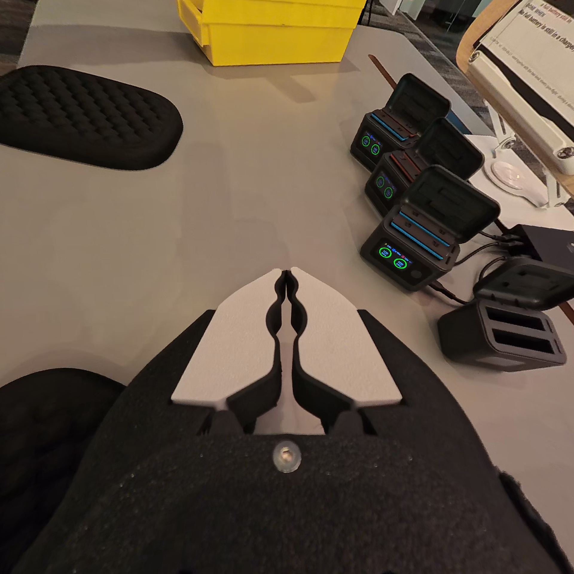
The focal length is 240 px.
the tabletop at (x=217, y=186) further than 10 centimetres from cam yes
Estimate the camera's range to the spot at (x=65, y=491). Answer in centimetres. 12.7 centimetres
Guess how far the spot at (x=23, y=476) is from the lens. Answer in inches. 5.0 inches
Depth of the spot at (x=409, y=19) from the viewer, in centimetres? 304.7 centimetres
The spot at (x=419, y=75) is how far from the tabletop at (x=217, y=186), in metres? 0.580 metres
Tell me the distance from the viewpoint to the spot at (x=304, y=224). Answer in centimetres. 27.2 centimetres
